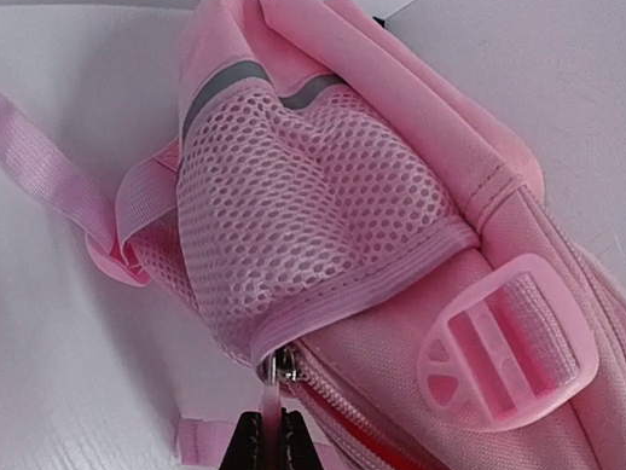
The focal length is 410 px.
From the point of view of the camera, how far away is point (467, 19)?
46.6 centimetres

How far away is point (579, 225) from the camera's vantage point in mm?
446

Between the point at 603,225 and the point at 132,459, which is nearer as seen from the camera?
the point at 132,459

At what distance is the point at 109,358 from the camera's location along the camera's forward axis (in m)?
0.183

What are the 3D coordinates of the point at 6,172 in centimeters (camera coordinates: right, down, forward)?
(-15.3, -3.0, 16.5)

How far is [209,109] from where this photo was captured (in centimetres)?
12.4

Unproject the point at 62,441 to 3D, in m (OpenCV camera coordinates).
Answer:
(-0.116, 0.101, 0.154)

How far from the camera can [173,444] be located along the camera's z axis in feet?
0.633

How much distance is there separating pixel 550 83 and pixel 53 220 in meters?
0.522

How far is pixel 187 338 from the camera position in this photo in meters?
0.218

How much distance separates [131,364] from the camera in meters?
0.191

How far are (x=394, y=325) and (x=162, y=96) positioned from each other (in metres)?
0.216

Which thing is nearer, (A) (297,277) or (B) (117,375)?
(A) (297,277)

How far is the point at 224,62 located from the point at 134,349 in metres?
0.149

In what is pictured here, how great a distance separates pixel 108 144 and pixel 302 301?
17.1cm

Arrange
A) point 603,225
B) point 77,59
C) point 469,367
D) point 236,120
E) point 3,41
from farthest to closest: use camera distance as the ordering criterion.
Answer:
point 603,225, point 77,59, point 3,41, point 236,120, point 469,367

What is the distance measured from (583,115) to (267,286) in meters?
0.483

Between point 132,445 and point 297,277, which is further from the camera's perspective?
point 132,445

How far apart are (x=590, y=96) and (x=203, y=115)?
1.566 ft

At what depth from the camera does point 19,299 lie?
0.158 m

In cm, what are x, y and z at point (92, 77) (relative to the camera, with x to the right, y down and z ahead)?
(-13.2, -9.4, 21.0)

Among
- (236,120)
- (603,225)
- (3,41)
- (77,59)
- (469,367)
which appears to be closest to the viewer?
(469,367)

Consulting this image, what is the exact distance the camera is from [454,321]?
0.316ft
